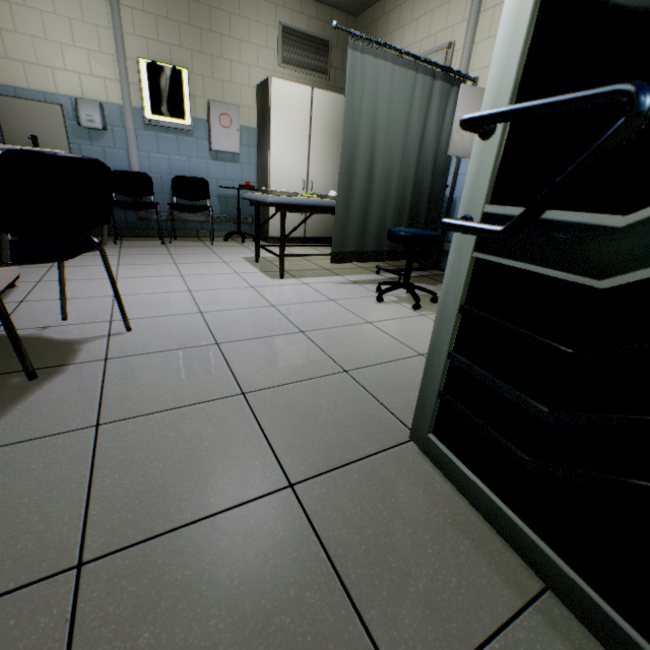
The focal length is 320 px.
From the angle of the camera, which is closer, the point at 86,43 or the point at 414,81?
the point at 414,81

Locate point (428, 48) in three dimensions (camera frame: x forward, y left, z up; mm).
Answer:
(3900, -1237, 3321)

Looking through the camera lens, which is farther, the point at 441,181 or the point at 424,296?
the point at 441,181

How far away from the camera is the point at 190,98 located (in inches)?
168

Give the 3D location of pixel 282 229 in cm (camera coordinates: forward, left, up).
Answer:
(293, 38, 87)

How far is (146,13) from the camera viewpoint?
3.85 m

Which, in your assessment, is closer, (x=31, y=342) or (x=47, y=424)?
(x=47, y=424)

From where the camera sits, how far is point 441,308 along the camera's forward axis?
0.96 m

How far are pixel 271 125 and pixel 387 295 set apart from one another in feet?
10.3

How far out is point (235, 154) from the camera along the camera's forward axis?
4.84 metres

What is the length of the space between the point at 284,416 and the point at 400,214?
2631mm

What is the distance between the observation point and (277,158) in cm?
459

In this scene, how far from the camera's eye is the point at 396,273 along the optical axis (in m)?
3.30

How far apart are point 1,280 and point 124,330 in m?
0.95

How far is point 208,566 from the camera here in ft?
2.39

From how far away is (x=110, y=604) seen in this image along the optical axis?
0.65 m

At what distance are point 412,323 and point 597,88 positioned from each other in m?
1.82

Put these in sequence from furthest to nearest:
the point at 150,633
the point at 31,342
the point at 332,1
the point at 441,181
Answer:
the point at 332,1 > the point at 441,181 > the point at 31,342 > the point at 150,633

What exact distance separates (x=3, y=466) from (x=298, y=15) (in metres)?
6.03

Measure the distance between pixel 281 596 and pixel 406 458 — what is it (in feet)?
1.81

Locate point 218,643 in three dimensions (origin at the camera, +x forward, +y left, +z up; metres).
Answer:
(0.61, 0.20, -0.60)

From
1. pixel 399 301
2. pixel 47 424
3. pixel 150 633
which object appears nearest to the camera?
pixel 150 633

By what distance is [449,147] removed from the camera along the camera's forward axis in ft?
10.3
